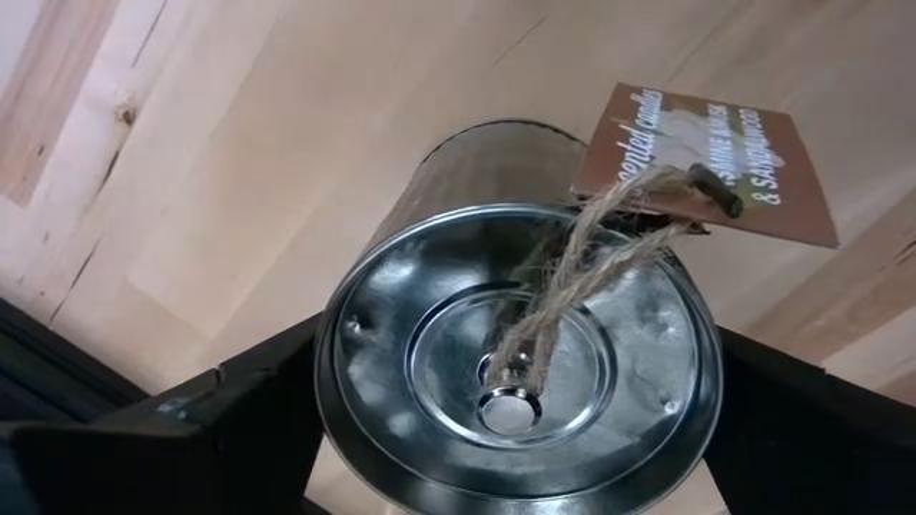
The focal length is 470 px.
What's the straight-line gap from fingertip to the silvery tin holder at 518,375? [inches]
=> About 1.0 inches
